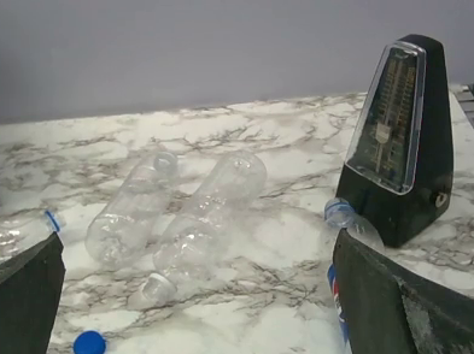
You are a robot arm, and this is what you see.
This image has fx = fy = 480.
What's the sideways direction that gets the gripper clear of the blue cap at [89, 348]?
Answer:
right
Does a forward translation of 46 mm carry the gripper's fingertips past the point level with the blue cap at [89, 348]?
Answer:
no
